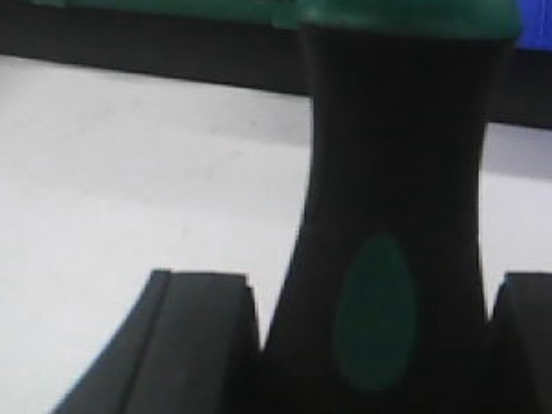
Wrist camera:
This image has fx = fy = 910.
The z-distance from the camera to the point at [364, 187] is 100 millimeters.
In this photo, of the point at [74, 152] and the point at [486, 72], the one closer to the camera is the point at [486, 72].
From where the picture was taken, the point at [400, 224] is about 100 millimeters away.
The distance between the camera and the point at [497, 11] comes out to 91 millimeters.
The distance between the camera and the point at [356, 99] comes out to 96 millimeters.
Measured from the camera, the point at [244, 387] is 100 millimeters away.
